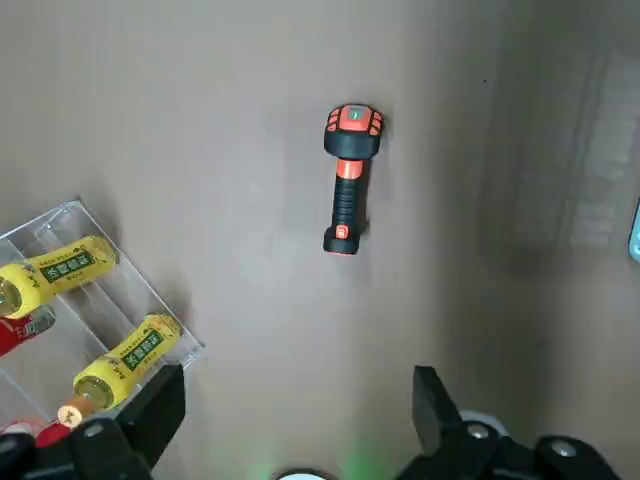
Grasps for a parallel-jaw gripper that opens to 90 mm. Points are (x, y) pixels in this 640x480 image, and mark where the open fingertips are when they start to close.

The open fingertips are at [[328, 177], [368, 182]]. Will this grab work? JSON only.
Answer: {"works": true}

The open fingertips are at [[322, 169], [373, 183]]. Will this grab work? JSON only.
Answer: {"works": true}

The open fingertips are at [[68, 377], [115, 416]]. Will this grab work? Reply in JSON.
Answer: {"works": true}

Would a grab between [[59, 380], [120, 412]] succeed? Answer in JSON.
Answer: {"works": true}

